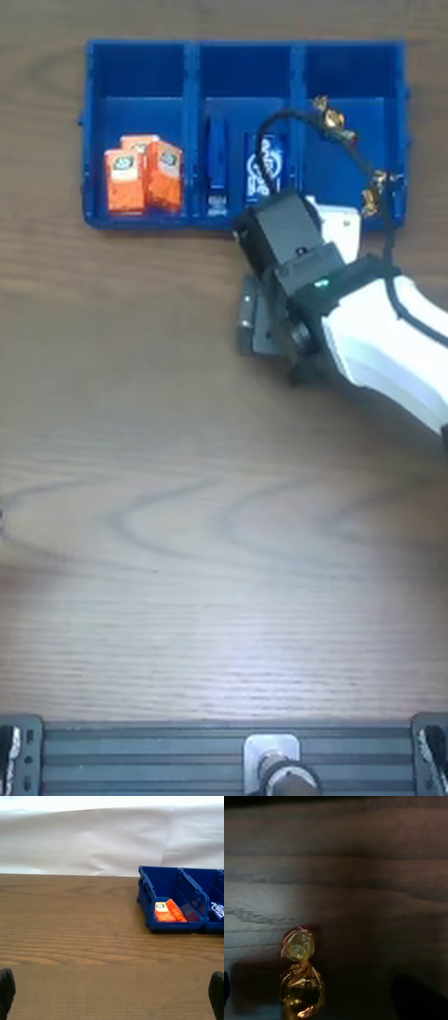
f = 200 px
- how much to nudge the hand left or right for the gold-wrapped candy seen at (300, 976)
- 0.2in left
